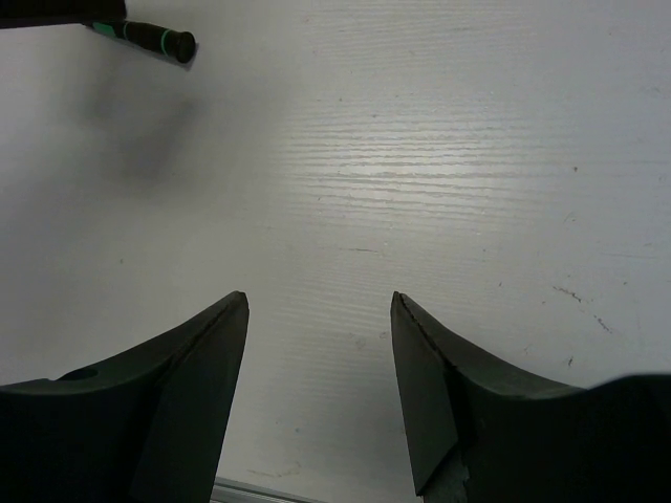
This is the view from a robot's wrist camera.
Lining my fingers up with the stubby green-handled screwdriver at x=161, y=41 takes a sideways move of 10.8 cm left.
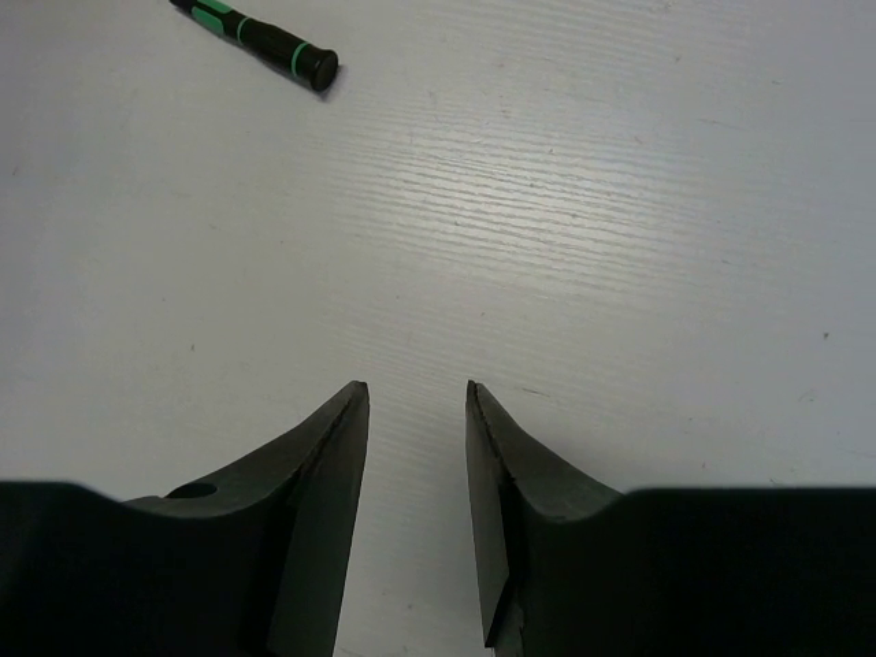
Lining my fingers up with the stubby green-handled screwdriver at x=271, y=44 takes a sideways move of 7.3 cm left.
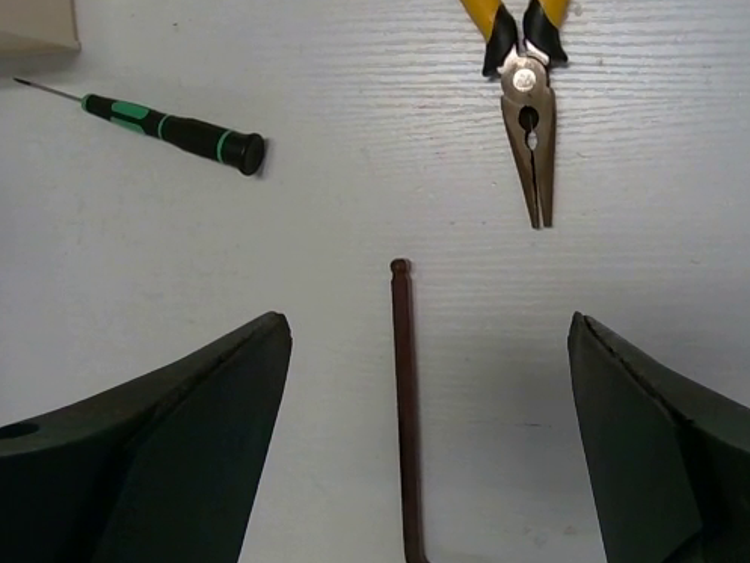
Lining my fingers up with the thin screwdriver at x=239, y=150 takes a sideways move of 9.1 cm left.
